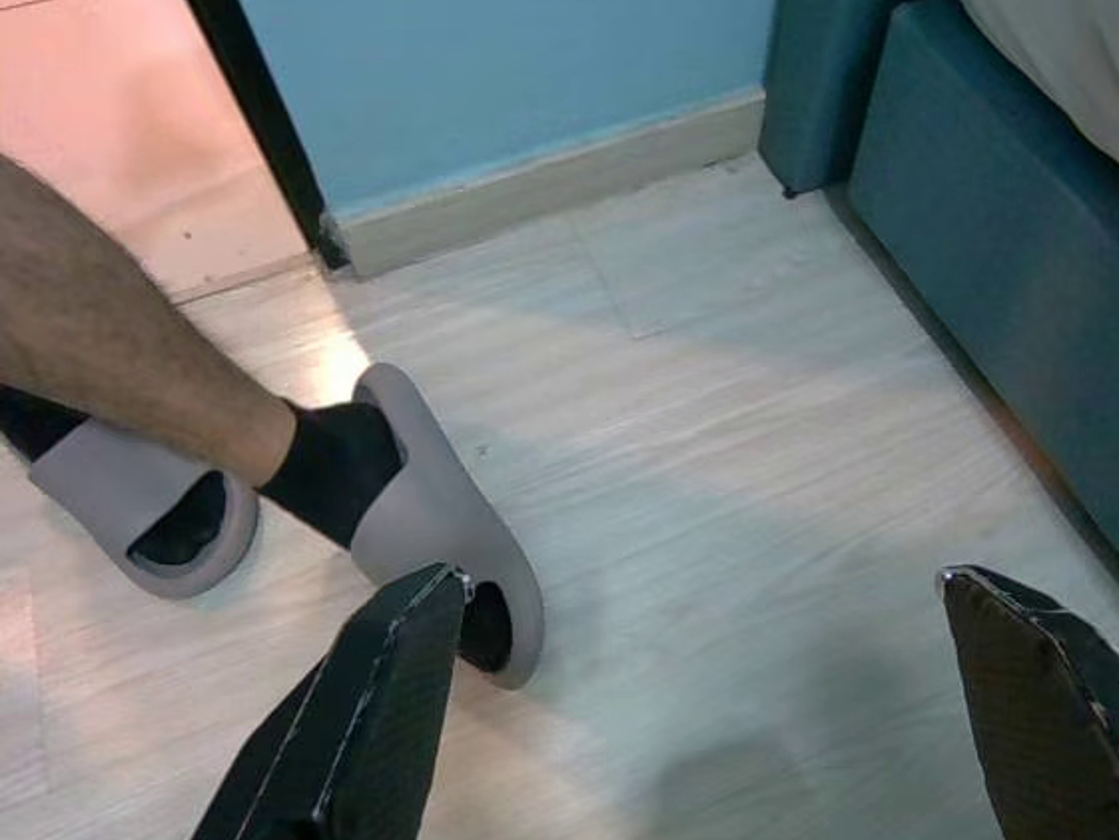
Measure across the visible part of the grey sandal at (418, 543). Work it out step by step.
True span: about 9.3 cm
Edge pixels: (369, 576), (486, 500)
Span in pixels = sqrt((486 - 369)^2 + (576 - 500)^2) = 140 px
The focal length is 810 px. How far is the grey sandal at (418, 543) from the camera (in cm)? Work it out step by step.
Distance from the camera = focal length * true span / span in pixels = 810 * 9.3 / 140 = 53.8 cm
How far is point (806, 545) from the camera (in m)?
0.646
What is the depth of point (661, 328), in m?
0.740
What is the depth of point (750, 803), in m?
0.559
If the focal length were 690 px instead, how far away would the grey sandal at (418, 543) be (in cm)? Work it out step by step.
Distance from the camera = focal length * true span / span in pixels = 690 * 9.3 / 140 = 45.8 cm
